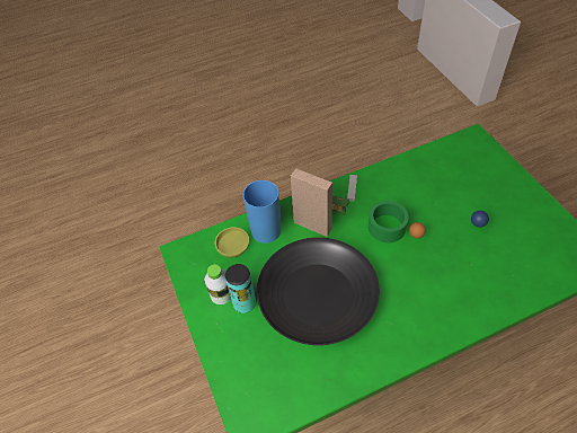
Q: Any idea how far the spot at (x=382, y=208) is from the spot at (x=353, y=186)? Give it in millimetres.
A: 116mm
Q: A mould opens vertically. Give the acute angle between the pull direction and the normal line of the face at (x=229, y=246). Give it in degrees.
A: 1 degree
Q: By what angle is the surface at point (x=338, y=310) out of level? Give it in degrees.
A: 0 degrees
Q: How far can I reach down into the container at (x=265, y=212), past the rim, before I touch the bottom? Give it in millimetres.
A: 143mm
